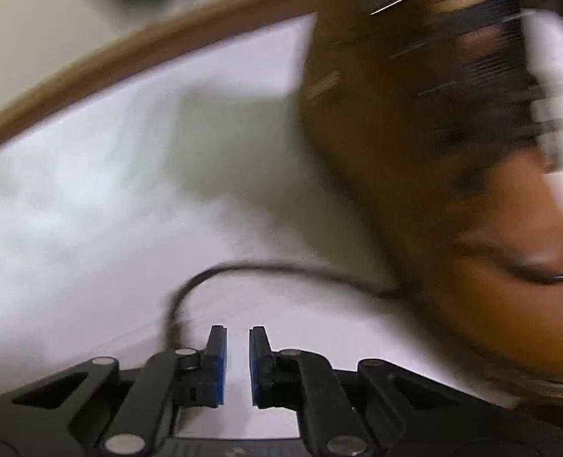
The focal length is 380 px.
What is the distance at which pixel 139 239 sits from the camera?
0.274 metres

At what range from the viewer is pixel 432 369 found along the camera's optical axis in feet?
0.699

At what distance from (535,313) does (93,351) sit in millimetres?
283

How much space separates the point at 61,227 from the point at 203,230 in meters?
0.131

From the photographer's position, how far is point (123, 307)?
0.807ft

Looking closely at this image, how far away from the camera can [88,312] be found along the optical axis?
0.244 m

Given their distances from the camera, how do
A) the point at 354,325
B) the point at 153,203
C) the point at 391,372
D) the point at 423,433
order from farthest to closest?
the point at 153,203, the point at 354,325, the point at 391,372, the point at 423,433

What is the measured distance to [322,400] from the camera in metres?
0.072

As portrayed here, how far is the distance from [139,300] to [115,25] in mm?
1721

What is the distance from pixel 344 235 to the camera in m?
0.266

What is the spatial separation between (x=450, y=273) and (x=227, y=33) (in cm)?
174.9

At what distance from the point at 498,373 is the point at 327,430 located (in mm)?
191

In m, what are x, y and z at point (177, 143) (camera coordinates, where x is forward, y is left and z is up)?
(0.323, 0.091, 0.077)

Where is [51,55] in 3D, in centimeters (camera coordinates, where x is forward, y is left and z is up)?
(137.9, 103.7, 83.1)

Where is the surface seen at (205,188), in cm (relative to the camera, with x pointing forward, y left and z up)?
(29.5, 6.0, 3.2)

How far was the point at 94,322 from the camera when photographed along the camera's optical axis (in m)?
0.240

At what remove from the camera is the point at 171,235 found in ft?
0.899

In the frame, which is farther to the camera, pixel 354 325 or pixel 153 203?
pixel 153 203

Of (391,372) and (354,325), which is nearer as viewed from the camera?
(391,372)

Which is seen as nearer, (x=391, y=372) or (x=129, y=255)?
(x=391, y=372)

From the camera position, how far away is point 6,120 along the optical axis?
1.446 metres

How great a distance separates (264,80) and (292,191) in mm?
144

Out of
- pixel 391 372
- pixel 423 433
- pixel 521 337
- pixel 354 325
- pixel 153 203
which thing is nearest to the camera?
pixel 423 433
